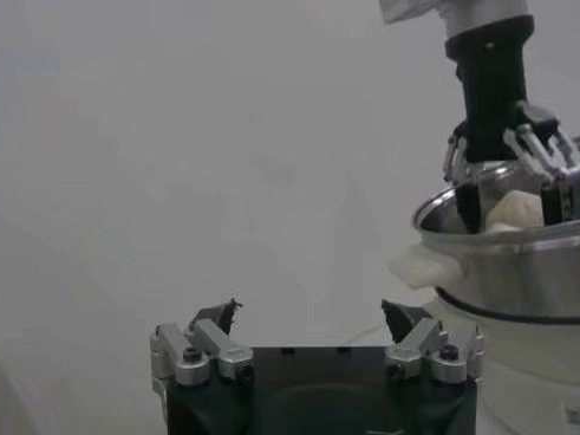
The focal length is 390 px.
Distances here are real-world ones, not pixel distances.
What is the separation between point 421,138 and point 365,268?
244 millimetres

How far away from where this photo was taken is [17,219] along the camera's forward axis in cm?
61.6

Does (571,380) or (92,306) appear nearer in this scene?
(571,380)

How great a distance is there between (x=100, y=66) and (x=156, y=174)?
183 millimetres

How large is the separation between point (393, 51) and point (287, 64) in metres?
0.177

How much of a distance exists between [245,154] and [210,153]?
5.5cm

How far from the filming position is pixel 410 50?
641 mm

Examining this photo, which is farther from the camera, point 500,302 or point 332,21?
point 332,21

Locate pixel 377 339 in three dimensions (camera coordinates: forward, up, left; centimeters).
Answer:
(66.1, -20.8, -14.9)

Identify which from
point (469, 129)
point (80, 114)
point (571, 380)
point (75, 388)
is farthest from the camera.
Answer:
point (75, 388)

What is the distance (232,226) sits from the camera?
0.654 meters

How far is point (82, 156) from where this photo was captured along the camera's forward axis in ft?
2.012

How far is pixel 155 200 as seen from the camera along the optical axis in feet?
2.081

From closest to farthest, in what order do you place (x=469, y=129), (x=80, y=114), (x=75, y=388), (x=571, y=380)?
(x=571, y=380), (x=469, y=129), (x=80, y=114), (x=75, y=388)

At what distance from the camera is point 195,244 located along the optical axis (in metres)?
0.652

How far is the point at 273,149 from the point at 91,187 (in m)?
0.299

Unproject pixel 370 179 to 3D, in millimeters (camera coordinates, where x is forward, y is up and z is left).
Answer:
(667, 65, -137)

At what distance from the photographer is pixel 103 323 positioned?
0.655 m

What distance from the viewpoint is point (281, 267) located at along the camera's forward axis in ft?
2.211

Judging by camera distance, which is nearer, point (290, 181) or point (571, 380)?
point (571, 380)

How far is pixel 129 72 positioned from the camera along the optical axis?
60.3 cm

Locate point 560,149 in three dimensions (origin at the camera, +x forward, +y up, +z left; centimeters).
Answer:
(31.1, 5.5, -21.8)

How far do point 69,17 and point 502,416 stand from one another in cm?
75.6
